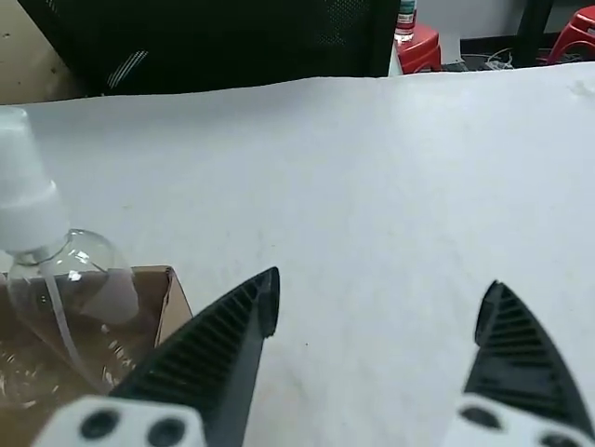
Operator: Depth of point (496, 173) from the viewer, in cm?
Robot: 33.7 centimetres.
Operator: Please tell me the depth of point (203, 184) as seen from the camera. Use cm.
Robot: 33.8 centimetres.
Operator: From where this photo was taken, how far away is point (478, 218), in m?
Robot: 0.301 metres.
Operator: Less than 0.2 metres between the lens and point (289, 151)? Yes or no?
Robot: No.
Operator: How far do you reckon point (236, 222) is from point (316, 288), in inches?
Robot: 3.3 inches.
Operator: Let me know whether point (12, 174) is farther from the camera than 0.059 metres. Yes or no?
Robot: Yes.
